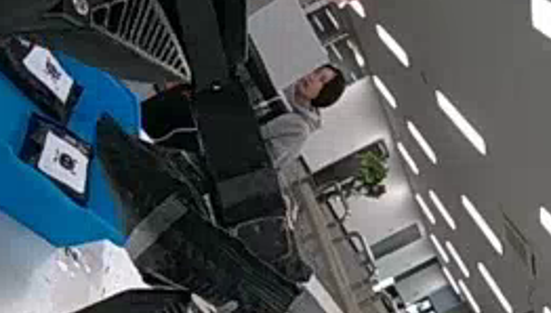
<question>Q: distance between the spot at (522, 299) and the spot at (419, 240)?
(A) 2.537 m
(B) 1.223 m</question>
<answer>A</answer>
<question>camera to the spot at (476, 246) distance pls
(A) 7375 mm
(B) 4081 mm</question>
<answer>A</answer>
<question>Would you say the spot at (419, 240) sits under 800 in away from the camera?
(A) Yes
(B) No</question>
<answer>A</answer>
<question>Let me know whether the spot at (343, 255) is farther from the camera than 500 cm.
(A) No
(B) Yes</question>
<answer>B</answer>
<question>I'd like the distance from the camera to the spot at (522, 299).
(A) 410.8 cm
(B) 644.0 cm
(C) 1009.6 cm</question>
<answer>B</answer>
